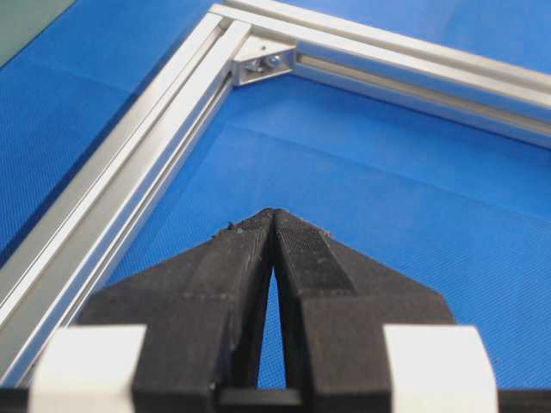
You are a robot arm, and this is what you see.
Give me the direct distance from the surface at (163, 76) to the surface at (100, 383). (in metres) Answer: 0.258 metres
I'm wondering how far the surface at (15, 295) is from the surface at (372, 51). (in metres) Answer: 0.230 metres
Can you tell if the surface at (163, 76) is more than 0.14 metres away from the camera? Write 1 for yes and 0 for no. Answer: 1
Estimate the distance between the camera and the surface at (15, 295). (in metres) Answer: 0.211 metres
